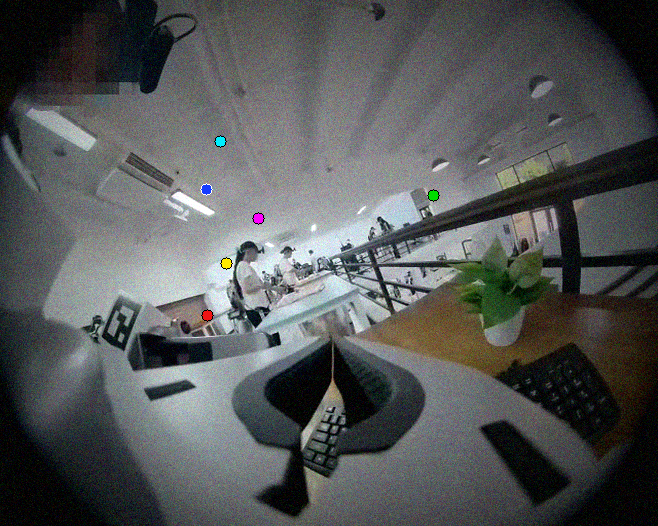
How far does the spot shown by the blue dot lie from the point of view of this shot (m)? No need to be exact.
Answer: 2.9 meters
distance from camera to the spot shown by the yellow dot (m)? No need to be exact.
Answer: 4.3 meters
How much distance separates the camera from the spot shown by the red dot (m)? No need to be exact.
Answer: 3.6 meters
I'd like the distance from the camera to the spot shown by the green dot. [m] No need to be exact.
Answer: 5.0 meters
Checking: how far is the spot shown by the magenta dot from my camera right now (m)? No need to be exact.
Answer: 4.2 meters
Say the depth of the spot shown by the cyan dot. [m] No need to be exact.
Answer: 2.0 meters
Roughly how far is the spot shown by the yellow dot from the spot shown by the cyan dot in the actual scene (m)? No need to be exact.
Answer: 3.5 meters
